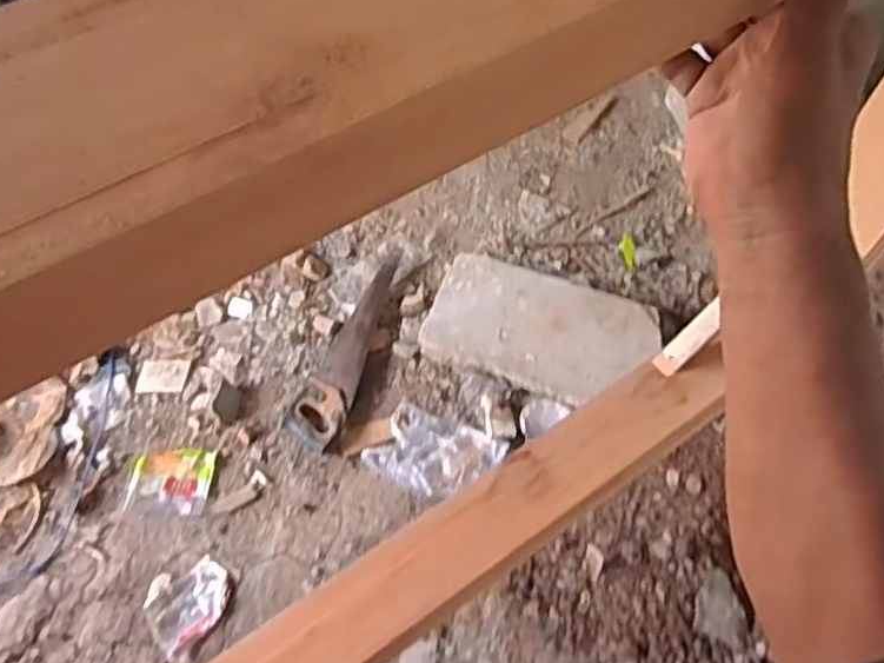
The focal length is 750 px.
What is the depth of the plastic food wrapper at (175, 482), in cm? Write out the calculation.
Opposite edges: (127, 482), (213, 482)
Real size ≈ 17.3 cm
Size in pixels = 213 - 127 = 86 px
Depth = focal length · real size / size in pixels = 750 · 17.3 / 86 = 150.9 cm
